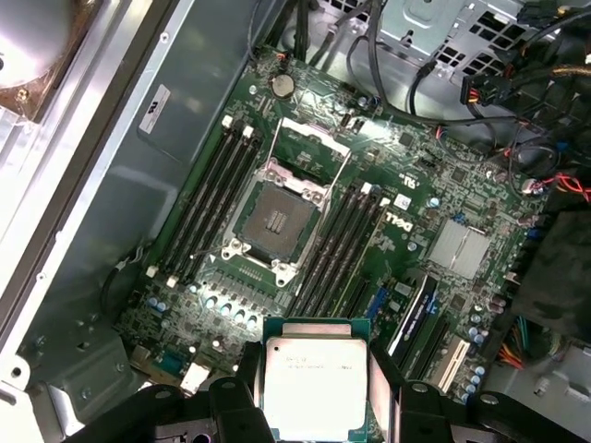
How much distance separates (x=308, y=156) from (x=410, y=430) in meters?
0.276

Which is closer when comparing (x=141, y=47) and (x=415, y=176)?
(x=141, y=47)

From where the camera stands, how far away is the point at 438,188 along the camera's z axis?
13.29 inches

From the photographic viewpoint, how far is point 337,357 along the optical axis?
14.6cm

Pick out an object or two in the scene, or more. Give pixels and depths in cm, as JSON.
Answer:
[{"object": "cpu cover", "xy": [310, 147], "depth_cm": 33.7}, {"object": "motherboard", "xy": [416, 174], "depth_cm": 33.8}]

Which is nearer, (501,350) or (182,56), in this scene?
(182,56)

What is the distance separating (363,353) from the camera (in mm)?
147

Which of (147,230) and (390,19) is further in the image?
(147,230)

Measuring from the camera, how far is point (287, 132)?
33.7 cm

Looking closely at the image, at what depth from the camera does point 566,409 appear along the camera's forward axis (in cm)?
25.3

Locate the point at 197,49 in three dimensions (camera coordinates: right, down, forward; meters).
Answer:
(-0.063, -0.116, 0.236)

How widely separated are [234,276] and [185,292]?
0.155 feet

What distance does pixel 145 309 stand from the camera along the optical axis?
33.5 cm

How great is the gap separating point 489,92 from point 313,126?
4.89 inches

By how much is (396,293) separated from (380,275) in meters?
0.042

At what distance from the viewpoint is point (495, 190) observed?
33.8cm

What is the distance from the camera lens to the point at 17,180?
0.357 m

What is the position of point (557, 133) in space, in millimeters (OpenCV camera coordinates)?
(218, -79, 299)
